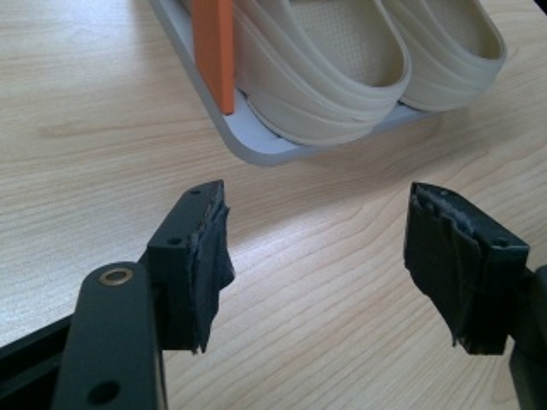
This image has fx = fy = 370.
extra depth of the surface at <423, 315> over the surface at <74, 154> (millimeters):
34
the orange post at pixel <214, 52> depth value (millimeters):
191
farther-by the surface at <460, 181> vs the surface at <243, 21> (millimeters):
81
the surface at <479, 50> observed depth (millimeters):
271
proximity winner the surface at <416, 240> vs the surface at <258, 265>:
surface at <416, 240>
